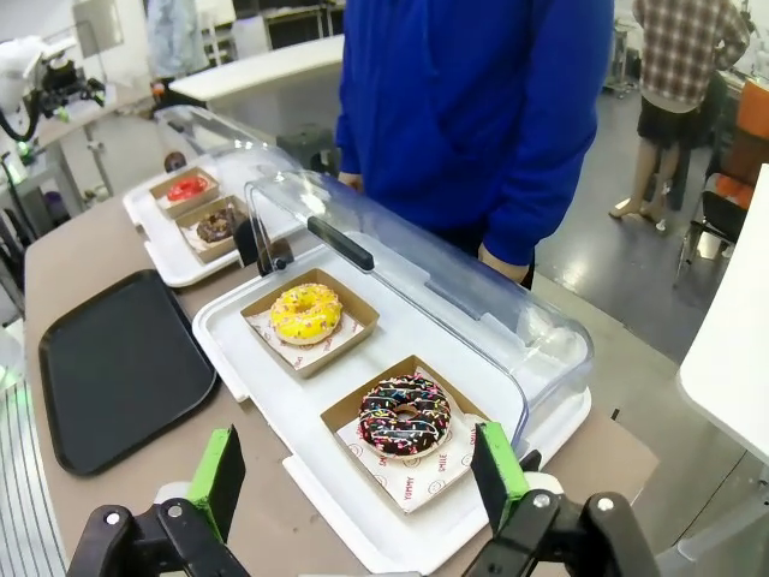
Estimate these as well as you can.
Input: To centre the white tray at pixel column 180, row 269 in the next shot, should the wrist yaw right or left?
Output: Left
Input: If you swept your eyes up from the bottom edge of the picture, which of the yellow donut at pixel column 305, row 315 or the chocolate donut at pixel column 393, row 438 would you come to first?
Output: The chocolate donut
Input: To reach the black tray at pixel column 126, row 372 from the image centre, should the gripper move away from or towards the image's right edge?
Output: Away from
